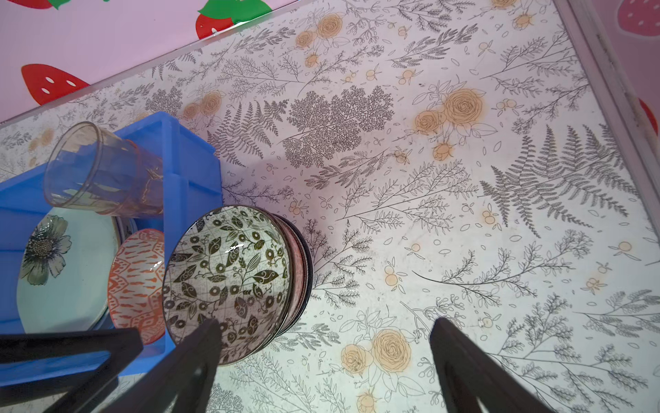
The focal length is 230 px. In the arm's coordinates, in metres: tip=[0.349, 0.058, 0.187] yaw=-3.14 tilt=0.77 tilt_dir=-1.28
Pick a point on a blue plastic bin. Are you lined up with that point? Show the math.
Blue plastic bin: at (193, 161)
Spot straight below the gripper: (366, 291)
Offset right in the picture ~ -0.198 m
Offset up in the picture ~ 0.143 m
Picture right, in the arm's axes = (cos(yaw), sin(yaw)) = (cos(-3.14), sin(-3.14)) = (-1.000, -0.002)
Picture up, in the arm's axes = (-sin(yaw), cos(yaw)) = (0.002, -1.000)
Move = offset right * picture right + offset up * picture up = -0.198 * (-1.000, -0.002) + 0.143 * (0.002, -1.000) = (0.198, -0.143) m
Goal = tip + move = (0.349, 0.058) + (0.198, -0.143) = (0.547, -0.085) m
Length of the move = sqrt(0.198**2 + (-0.143)**2) = 0.244 m
Lined up (within 0.02 m)? 0.244 >= 0.02, so no
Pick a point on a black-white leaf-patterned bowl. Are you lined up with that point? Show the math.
Black-white leaf-patterned bowl: at (229, 279)
Spot straight below the gripper: (366, 291)
Offset right in the picture ~ -0.131 m
Offset up in the picture ~ 0.015 m
Picture right, in the arm's axes = (cos(yaw), sin(yaw)) = (cos(-3.14), sin(-3.14)) = (-1.000, -0.002)
Picture up, in the arm's axes = (-sin(yaw), cos(yaw)) = (0.002, -1.000)
Move = offset right * picture right + offset up * picture up = -0.131 * (-1.000, -0.002) + 0.015 * (0.002, -1.000) = (0.131, -0.015) m
Goal = tip + move = (0.349, 0.058) + (0.131, -0.015) = (0.480, 0.043) m
Length of the move = sqrt(0.131**2 + (-0.015)**2) = 0.132 m
Lined up (within 0.02 m)? 0.132 >= 0.02, so no
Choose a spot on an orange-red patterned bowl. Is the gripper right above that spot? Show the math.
Orange-red patterned bowl: at (139, 279)
Spot straight below the gripper: (366, 291)
Offset right in the picture ~ -0.288 m
Offset up in the picture ~ 0.012 m
Picture right, in the arm's axes = (cos(yaw), sin(yaw)) = (cos(-3.14), sin(-3.14)) = (-1.000, -0.002)
Picture up, in the arm's axes = (-sin(yaw), cos(yaw)) = (0.002, -1.000)
Move = offset right * picture right + offset up * picture up = -0.288 * (-1.000, -0.002) + 0.012 * (0.002, -1.000) = (0.288, -0.011) m
Goal = tip + move = (0.349, 0.058) + (0.288, -0.011) = (0.637, 0.047) m
Length of the move = sqrt(0.288**2 + (-0.011)**2) = 0.288 m
Lined up (within 0.02 m)? 0.288 >= 0.02, so no
